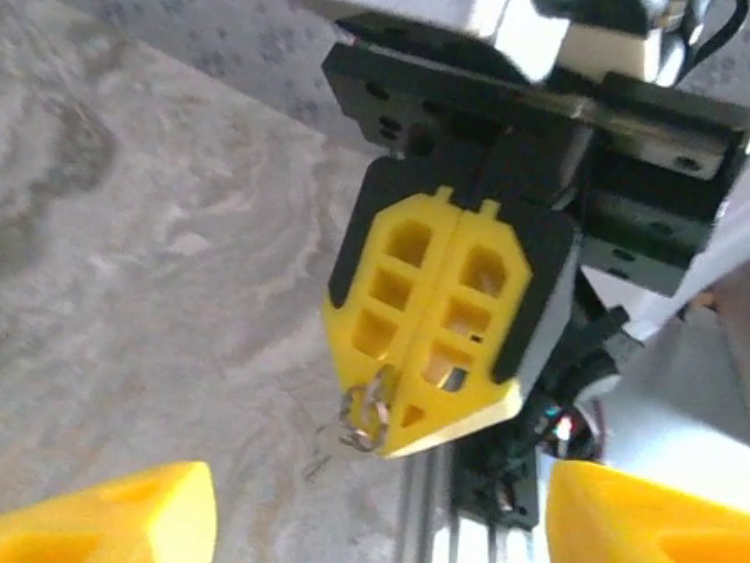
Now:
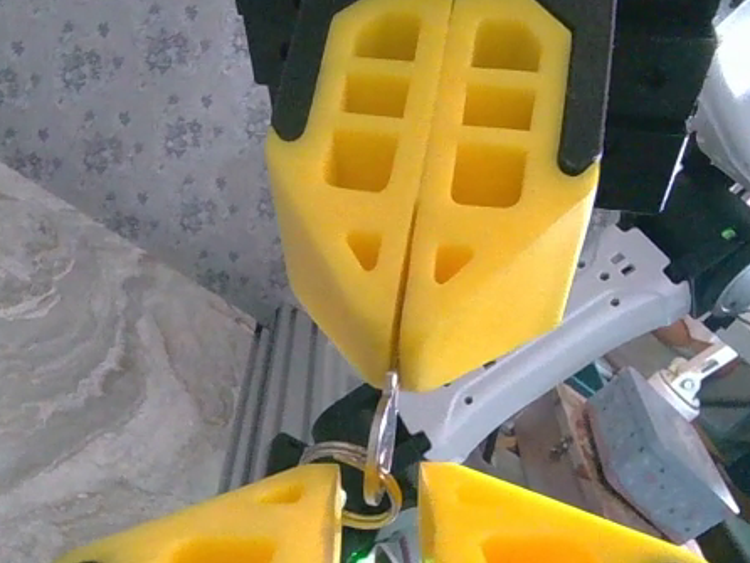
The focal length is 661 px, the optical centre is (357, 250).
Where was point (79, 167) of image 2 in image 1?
[258, 60]
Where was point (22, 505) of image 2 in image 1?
[257, 374]
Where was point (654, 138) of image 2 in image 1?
moved
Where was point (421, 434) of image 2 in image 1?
[619, 308]
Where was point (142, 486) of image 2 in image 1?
hidden
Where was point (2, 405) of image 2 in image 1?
[228, 291]
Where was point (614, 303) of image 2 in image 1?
out of view
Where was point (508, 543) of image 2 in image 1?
on the gripper
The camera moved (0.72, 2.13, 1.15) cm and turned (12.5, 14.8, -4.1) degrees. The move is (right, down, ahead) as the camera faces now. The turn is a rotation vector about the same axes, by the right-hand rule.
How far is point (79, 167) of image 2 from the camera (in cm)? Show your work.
Match in image 1: (258, 60)
Lens distortion: small
Corrected for the turn = (258, 60) rotated by (-12.5, -14.8, 4.1) degrees = (89, 189)
Parallax in y = 189 − 167 = 22 px
Pixels from centre = 189 − 250 = -61 px
Depth = (focal length × move down − pixels from centre × move ahead) ÷ parallax = (661 × 2.13 − (-61) × 1.15) ÷ 22 = (1407.93 − (-70.15)) ÷ 22 = 1478.08 ÷ 22 = 67.2 cm
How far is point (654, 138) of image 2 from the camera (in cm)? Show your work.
Match in image 1: it moved, so can't triangulate
Depth by eye ≈ 12.8 cm
